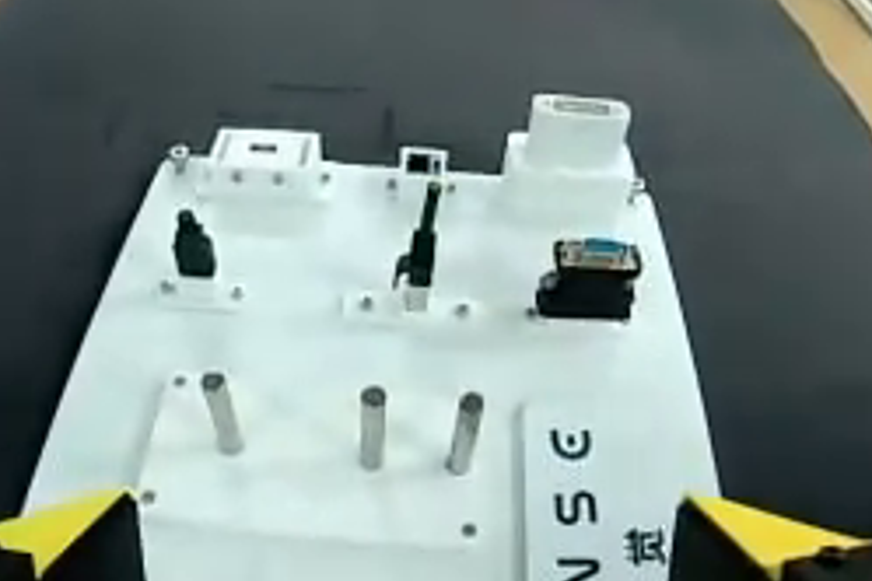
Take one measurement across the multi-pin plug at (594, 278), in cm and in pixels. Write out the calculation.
Real size ≈ 3.7 cm
Opposite edges: (545, 276), (636, 281)
Size in the image = √((636 − 545)² + (281 − 276)²) = 91 px
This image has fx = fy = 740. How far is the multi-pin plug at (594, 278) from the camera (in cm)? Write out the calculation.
Distance from the camera = focal length × real size ÷ size in the image = 740 × 3.7 ÷ 91 = 30.1 cm
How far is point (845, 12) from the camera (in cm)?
242.5
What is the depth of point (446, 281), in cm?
32.5
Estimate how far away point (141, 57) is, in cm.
47.4
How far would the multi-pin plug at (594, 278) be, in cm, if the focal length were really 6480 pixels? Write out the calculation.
Distance from the camera = focal length × real size ÷ size in the image = 6480 × 3.7 ÷ 91 = 263.5 cm
